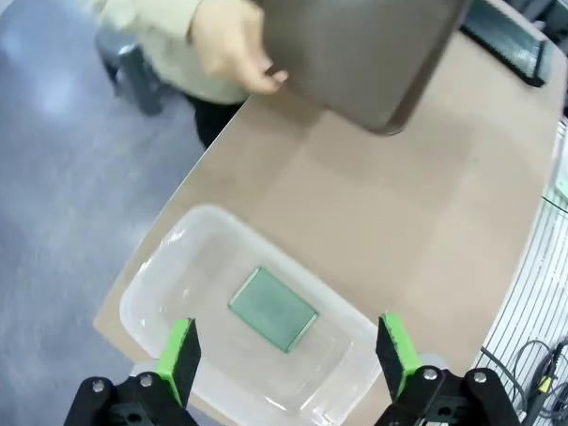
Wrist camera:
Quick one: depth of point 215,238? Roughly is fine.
52 cm
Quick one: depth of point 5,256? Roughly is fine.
129 cm
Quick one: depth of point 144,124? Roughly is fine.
145 cm
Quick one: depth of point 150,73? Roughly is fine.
143 cm
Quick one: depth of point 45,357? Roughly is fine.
120 cm
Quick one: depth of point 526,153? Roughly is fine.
58 cm
